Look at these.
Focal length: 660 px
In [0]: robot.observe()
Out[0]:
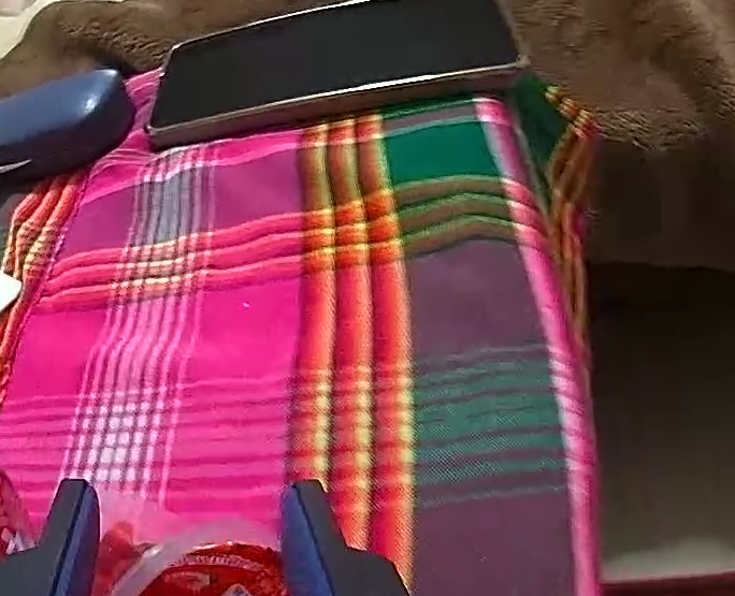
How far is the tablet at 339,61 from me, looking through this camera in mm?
about 256 mm
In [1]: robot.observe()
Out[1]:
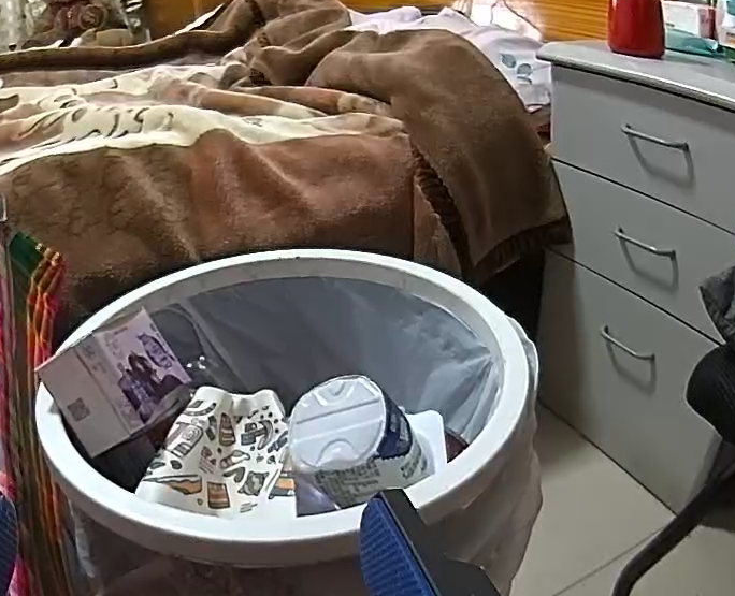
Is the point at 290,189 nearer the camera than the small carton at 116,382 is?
no
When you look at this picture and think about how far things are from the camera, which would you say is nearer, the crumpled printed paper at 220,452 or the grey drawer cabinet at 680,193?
the crumpled printed paper
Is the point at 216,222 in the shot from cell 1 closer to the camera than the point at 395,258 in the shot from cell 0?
no
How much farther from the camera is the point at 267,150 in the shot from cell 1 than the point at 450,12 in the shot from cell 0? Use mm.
579 mm
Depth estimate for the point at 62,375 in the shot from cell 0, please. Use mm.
about 183 mm
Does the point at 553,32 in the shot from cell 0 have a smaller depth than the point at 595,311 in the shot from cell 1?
yes
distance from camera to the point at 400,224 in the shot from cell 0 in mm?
about 199 mm
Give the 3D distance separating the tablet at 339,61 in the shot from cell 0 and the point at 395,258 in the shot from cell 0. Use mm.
about 107 mm
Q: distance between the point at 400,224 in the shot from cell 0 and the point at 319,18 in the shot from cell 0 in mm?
about 136 mm
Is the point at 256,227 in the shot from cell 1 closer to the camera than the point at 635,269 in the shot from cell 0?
no
